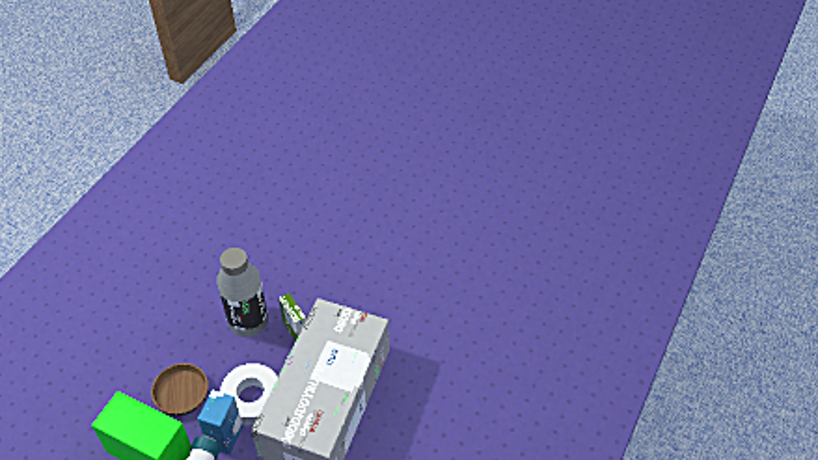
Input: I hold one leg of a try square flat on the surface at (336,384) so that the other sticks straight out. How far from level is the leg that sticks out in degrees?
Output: 90
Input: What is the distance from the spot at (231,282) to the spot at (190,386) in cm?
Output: 13.6
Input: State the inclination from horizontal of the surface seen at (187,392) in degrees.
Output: 1
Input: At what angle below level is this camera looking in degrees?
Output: 51
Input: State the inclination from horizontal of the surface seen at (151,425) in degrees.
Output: 0
